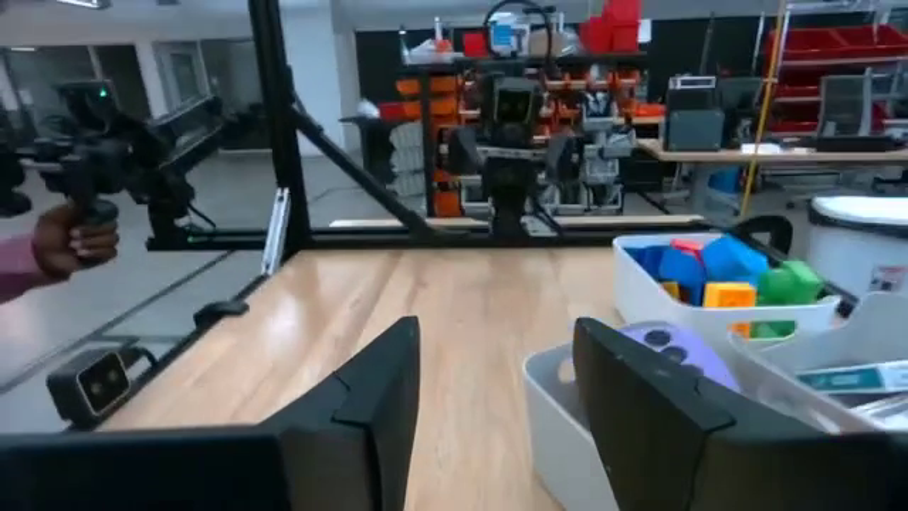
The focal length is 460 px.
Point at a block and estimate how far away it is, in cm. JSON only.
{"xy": [735, 263], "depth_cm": 44.2}
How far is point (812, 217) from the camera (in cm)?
183.2
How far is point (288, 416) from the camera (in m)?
0.062
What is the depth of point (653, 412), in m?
0.071
